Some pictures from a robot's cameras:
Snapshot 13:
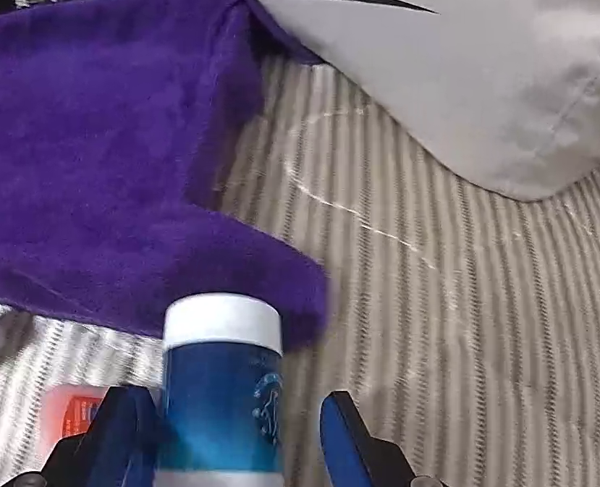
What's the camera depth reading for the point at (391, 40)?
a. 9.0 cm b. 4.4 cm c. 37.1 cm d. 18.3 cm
d
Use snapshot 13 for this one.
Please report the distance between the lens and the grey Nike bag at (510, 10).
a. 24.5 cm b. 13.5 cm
b
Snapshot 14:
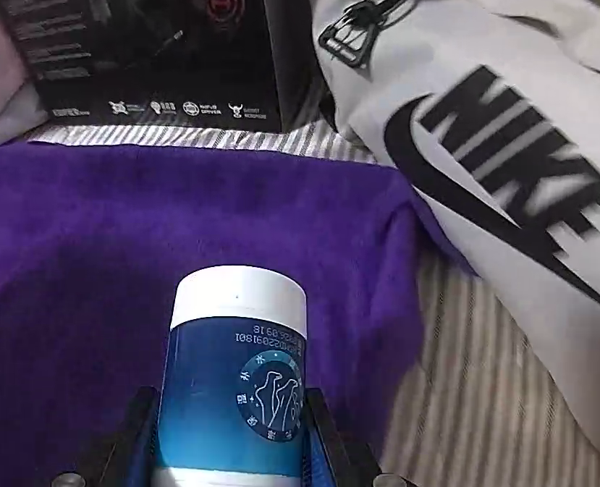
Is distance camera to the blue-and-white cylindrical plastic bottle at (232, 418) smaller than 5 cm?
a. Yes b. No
b
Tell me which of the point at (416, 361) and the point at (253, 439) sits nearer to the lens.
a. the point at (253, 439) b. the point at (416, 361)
a
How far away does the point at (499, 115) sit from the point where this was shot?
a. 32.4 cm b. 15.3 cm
b
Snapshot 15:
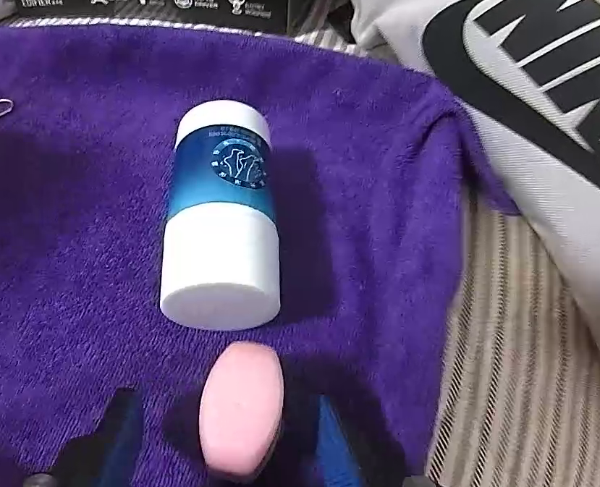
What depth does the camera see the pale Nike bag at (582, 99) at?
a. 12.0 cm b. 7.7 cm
a
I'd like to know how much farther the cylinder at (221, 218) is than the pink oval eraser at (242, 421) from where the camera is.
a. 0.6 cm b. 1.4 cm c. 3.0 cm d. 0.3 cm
c
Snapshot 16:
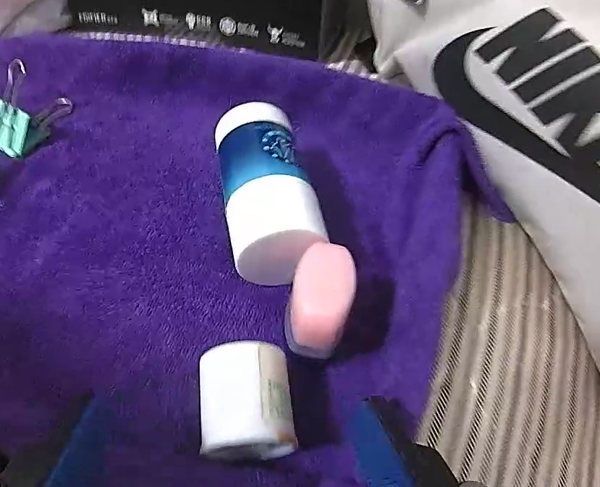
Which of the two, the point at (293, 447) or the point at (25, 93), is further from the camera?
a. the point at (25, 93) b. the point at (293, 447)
a
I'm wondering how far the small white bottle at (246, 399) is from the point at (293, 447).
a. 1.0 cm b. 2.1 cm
b
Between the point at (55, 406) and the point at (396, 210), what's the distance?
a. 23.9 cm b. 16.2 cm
b
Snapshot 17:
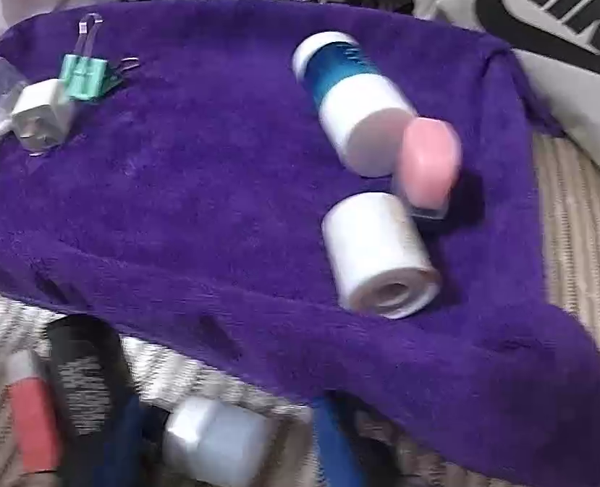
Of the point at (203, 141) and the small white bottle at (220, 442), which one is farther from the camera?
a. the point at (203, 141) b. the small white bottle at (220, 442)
a
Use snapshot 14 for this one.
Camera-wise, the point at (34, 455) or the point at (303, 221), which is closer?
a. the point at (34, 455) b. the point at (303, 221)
a
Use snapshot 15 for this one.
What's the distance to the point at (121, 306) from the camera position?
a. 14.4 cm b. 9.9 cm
a
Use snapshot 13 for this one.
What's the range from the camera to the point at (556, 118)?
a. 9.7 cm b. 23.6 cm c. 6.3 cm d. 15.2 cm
d
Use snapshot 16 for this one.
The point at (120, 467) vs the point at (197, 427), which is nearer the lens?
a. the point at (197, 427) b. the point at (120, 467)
b
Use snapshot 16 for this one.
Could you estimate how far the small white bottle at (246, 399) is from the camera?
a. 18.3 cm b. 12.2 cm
b
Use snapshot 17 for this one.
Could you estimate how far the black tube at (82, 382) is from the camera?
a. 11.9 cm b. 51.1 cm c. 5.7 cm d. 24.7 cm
a
